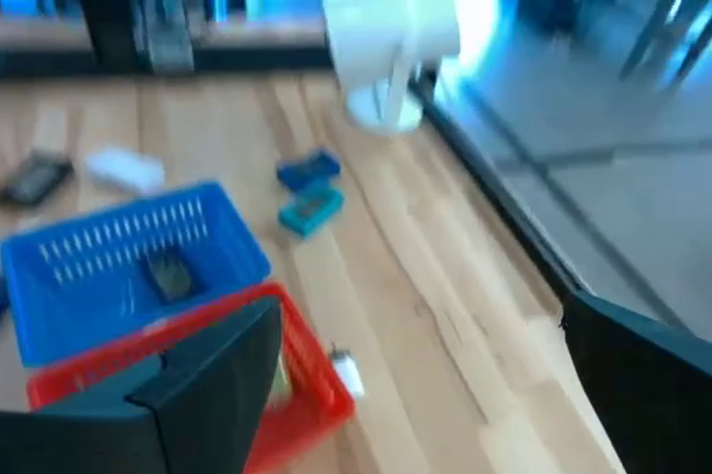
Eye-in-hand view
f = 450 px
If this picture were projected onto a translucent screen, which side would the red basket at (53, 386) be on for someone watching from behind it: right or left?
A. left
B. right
B
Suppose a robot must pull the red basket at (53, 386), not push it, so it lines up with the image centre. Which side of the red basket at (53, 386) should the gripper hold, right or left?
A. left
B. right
B
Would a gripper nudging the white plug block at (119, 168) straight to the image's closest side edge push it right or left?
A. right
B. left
B
